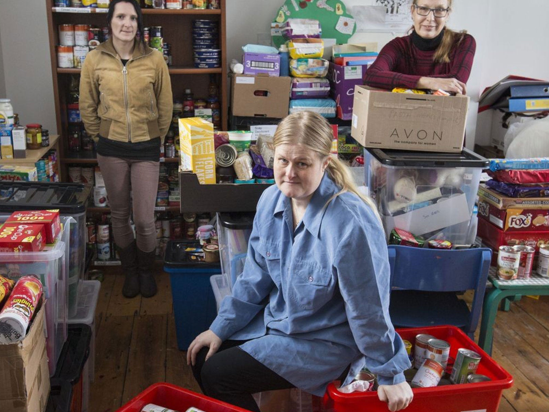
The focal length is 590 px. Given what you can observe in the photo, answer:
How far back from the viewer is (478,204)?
2381mm

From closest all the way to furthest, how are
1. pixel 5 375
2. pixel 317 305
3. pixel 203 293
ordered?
pixel 5 375
pixel 317 305
pixel 203 293

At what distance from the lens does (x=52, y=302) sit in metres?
1.73

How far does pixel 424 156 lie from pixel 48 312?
4.40 ft

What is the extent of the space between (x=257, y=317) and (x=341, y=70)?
1981 mm

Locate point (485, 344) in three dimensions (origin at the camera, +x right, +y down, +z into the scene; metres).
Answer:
(0.76, 0.50, 2.12)

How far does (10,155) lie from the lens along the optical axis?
2.99 m

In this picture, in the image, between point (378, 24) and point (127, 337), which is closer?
point (127, 337)

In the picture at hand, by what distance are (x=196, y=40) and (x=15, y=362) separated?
2639 millimetres

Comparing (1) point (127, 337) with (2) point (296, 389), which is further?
(1) point (127, 337)

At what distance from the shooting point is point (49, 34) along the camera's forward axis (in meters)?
3.46

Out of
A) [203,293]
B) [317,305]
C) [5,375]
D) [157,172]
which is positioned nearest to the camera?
[5,375]

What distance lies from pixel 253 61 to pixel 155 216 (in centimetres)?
118

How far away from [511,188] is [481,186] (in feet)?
0.58

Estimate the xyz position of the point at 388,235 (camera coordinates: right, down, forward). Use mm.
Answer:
(414, 107, 2146)

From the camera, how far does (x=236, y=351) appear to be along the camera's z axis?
179 centimetres

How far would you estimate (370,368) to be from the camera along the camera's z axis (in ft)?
5.36

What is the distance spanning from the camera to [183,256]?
2.67 metres

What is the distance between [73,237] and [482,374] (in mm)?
1413

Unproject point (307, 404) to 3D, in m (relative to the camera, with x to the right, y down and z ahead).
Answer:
(0.11, 0.68, 2.04)

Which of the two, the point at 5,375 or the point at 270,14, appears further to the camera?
the point at 270,14

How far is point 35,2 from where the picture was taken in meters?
3.75

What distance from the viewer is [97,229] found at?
376 cm
